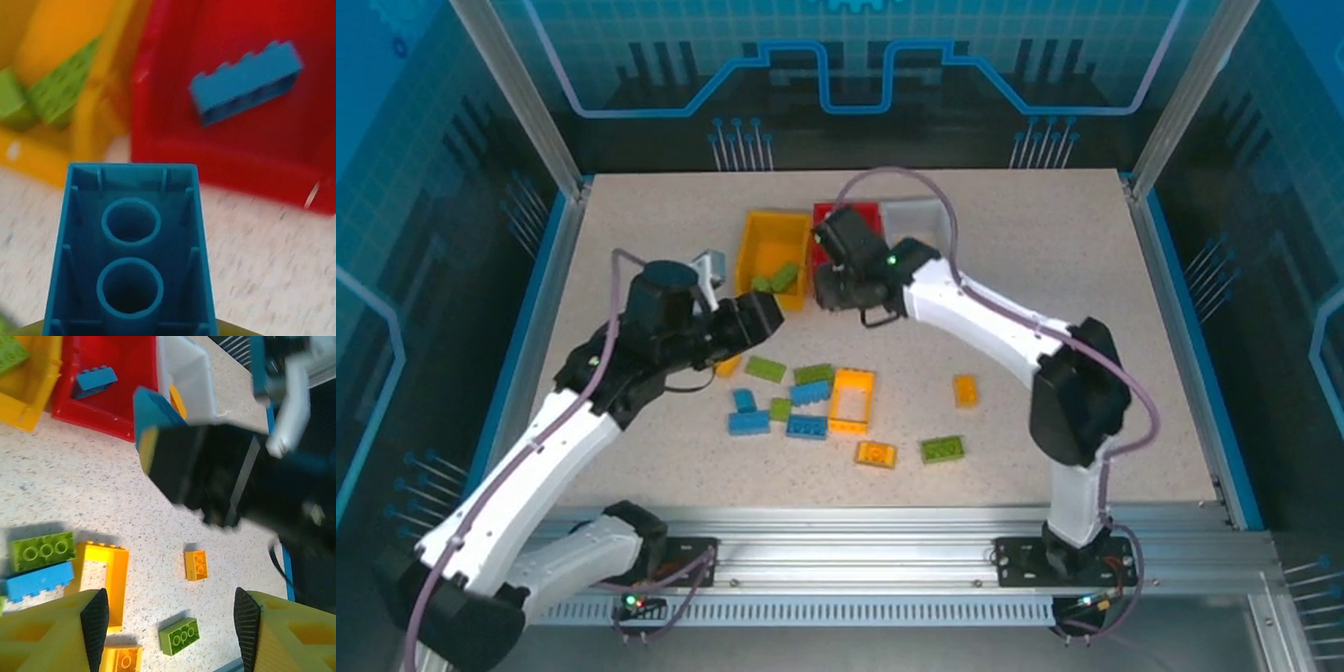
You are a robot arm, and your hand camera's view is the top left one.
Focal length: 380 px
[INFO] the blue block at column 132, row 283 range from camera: 8cm.
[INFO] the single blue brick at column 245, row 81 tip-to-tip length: 7cm.
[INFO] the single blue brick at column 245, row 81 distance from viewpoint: 22cm.
